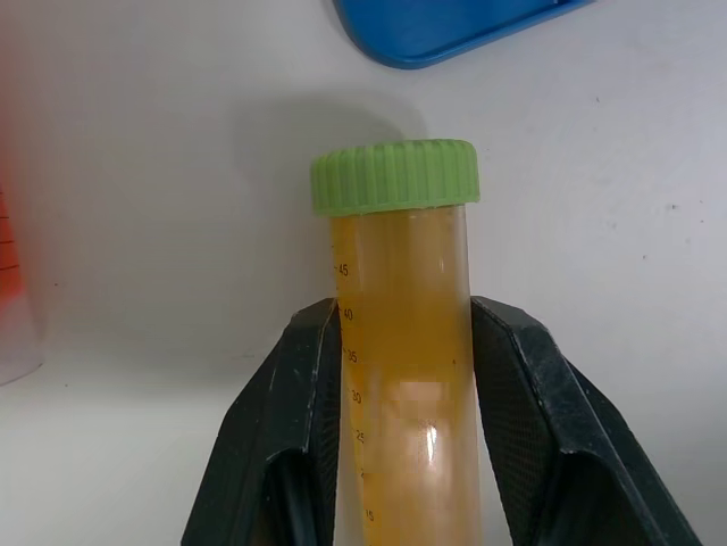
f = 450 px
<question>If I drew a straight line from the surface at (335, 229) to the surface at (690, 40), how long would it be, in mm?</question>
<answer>106 mm</answer>
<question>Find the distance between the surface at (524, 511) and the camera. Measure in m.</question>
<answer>0.070 m</answer>
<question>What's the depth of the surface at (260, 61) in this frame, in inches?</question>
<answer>3.9 in</answer>
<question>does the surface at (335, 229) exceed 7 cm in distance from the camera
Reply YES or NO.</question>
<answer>YES</answer>
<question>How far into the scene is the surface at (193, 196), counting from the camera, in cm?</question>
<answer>10.1 cm</answer>
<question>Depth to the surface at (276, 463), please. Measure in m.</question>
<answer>0.061 m</answer>
